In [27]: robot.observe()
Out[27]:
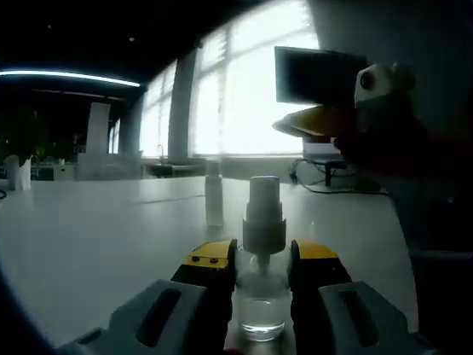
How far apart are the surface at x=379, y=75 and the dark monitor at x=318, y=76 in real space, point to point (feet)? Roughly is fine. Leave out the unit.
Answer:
3
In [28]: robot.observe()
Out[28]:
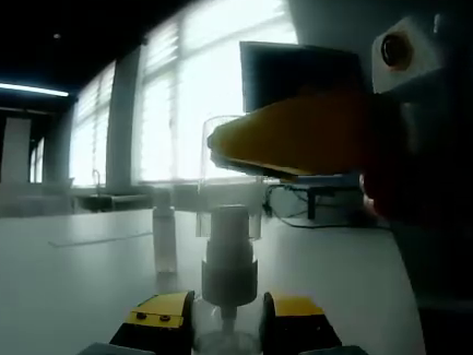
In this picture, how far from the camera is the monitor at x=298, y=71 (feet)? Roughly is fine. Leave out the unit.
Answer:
3
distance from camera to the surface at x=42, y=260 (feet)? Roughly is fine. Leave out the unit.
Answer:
1
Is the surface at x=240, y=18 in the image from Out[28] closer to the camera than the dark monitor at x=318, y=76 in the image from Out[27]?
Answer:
no
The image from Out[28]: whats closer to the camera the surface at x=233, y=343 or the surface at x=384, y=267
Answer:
surface at x=233, y=343
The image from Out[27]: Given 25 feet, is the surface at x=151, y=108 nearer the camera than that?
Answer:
yes
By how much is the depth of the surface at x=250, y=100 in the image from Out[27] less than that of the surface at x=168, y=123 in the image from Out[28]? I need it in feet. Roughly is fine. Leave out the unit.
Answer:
1
